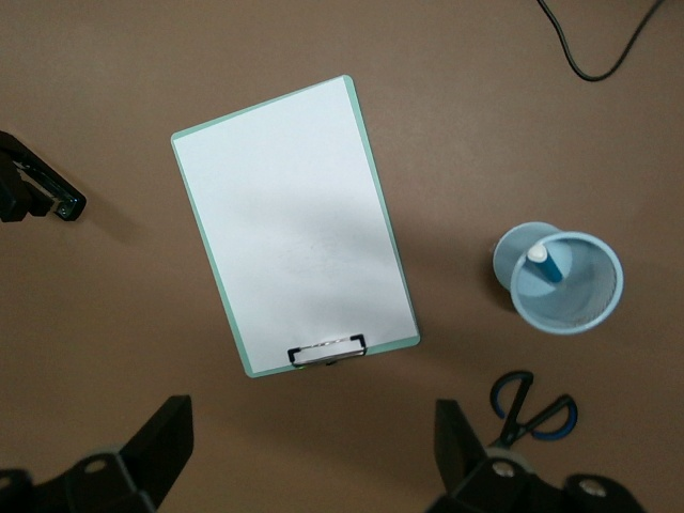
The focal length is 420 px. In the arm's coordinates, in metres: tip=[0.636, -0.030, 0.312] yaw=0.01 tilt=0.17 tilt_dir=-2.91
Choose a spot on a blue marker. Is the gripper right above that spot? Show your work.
Blue marker: at (543, 263)
Spot straight below the gripper: (376, 268)
Offset right in the image ~ 0.149 m
Offset up in the image ~ 0.024 m
Image right, in the arm's axes = (cos(yaw), sin(yaw)) = (cos(0.01), sin(0.01)) = (1.000, 0.010)
Image up, in the arm's axes = (-sin(yaw), cos(yaw)) = (-0.010, 1.000)
Move = offset right * image right + offset up * image up = 0.149 * (1.000, 0.010) + 0.024 * (-0.010, 1.000) = (0.149, 0.025) m
New position = tip + move = (0.636, -0.030) + (0.149, 0.025) = (0.785, -0.005) m
Distance to move = sqrt(0.149**2 + 0.025**2) = 0.151 m
Lined up (within 0.02 m)? 0.151 >= 0.02, so no
